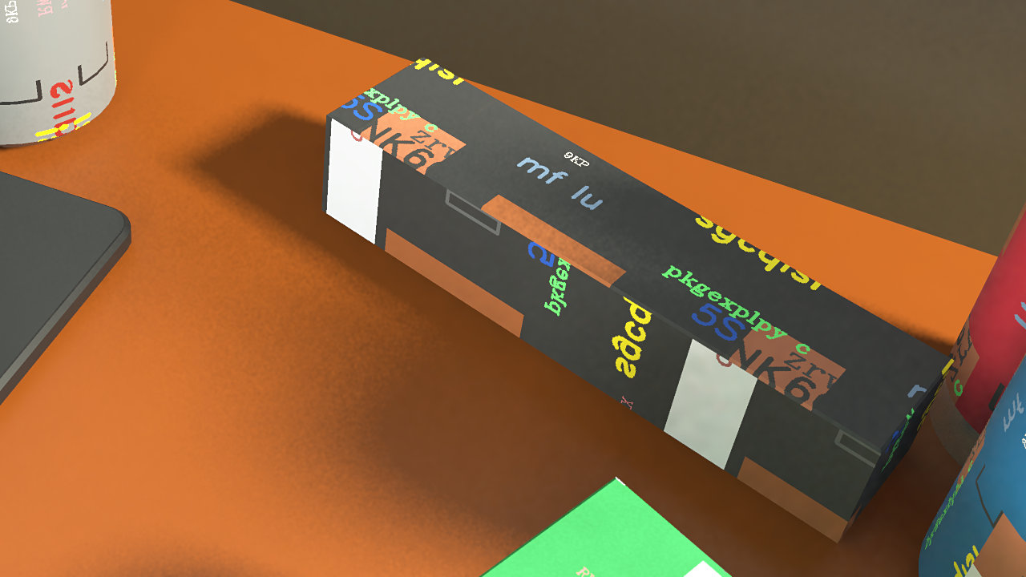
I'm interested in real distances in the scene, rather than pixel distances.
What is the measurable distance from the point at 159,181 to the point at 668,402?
0.185m

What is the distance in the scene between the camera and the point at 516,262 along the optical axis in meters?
0.418

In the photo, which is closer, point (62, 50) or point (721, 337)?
point (721, 337)

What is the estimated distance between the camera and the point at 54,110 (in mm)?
460

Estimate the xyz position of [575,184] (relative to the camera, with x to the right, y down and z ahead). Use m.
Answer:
(0.019, -0.032, 0.429)

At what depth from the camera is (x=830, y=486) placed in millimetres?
385

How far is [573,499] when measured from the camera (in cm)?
39.4

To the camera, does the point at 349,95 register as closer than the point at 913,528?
No

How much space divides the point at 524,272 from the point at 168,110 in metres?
0.156

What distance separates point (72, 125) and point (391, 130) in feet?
0.372

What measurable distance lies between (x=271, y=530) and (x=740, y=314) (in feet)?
0.465

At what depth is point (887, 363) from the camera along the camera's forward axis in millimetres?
391

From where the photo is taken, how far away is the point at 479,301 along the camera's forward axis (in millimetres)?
439

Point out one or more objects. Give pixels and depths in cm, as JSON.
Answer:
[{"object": "box", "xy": [633, 292], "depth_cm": 39.8}]

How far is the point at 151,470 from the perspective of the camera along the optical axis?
0.382m

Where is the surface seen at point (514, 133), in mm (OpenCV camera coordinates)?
(0, -49, 444)

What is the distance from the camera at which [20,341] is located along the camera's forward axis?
0.398 m

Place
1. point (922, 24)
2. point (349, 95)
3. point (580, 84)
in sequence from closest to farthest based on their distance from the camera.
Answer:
point (349, 95) < point (922, 24) < point (580, 84)
